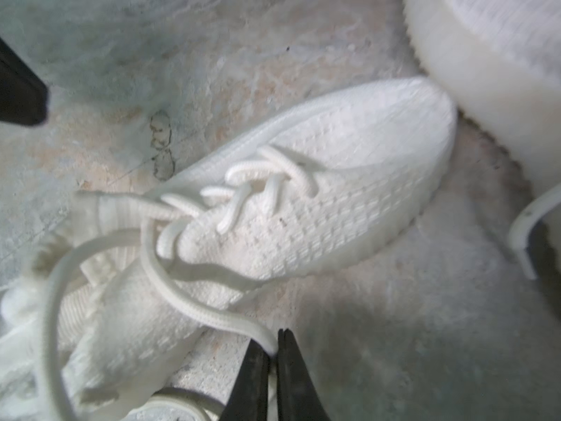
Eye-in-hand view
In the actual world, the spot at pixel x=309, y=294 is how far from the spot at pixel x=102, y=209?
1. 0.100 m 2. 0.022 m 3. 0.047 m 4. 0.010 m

1.

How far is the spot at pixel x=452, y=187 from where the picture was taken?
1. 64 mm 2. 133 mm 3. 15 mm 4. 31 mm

2.

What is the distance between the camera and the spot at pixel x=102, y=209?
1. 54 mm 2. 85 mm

2.

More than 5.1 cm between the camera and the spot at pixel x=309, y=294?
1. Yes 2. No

1.

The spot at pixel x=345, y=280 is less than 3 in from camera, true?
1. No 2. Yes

1.

